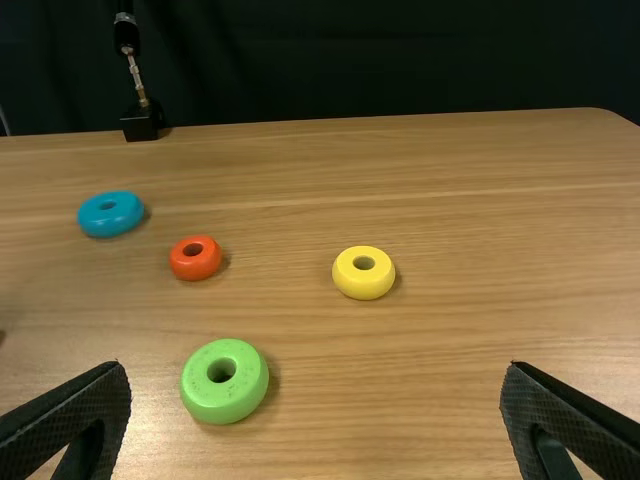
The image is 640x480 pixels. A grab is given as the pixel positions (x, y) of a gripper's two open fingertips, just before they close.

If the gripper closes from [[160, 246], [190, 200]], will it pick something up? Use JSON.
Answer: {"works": false, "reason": "misses"}

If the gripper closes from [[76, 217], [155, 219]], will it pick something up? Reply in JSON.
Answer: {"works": true}

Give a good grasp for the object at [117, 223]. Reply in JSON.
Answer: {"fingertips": [[70, 234], [154, 206]]}

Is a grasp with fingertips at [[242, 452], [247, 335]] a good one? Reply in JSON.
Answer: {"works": true}

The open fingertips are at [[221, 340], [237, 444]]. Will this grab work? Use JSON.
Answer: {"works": true}

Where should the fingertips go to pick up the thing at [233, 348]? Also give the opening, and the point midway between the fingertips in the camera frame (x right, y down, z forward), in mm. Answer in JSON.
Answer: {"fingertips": [[167, 413], [283, 364]], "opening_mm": 75, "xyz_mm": [-53, 91, 241]}

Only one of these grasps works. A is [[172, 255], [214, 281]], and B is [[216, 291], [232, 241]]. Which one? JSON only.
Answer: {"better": "A", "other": "slips"}

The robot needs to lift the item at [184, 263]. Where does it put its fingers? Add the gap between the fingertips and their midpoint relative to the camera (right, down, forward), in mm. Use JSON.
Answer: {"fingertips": [[159, 275], [234, 253]], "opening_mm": 65, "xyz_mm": [-99, 19, 334]}

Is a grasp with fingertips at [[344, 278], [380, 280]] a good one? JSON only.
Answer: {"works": false, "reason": "too_narrow"}

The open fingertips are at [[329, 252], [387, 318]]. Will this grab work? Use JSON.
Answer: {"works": true}

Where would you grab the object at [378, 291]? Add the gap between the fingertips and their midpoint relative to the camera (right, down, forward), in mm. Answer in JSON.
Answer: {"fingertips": [[319, 276], [406, 282]], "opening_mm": 69, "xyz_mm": [39, 30, 311]}

